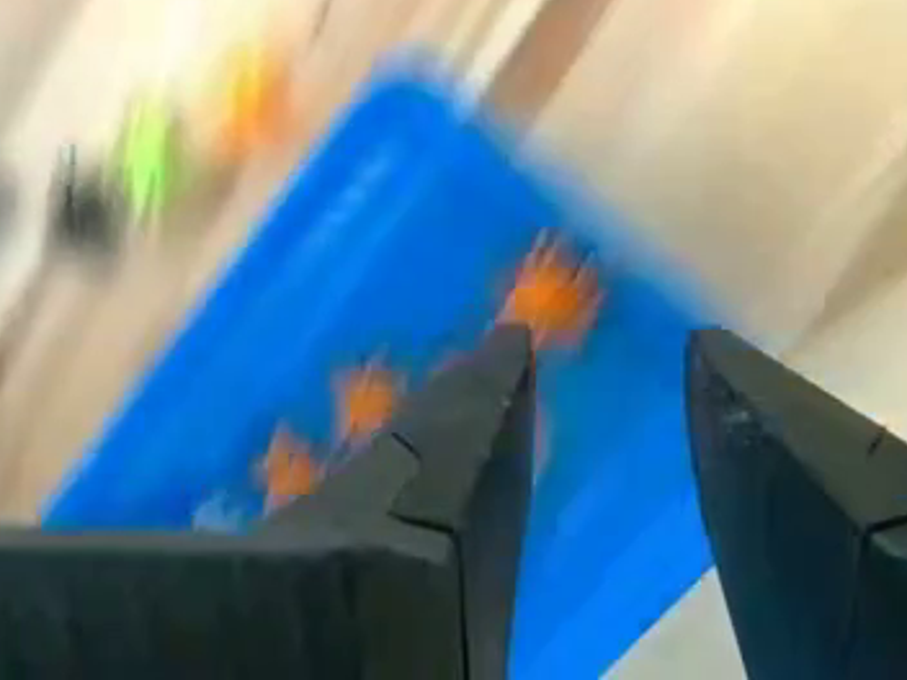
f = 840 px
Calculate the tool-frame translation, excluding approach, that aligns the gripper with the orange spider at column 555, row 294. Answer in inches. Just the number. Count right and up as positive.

-0.3, -1.4

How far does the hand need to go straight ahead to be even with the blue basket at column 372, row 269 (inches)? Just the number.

4.2

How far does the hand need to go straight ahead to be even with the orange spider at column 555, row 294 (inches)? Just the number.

3.9

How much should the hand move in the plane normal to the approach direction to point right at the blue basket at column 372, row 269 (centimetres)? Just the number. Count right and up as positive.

-5.5, -3.2

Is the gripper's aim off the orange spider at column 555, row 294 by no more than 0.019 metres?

Nope.

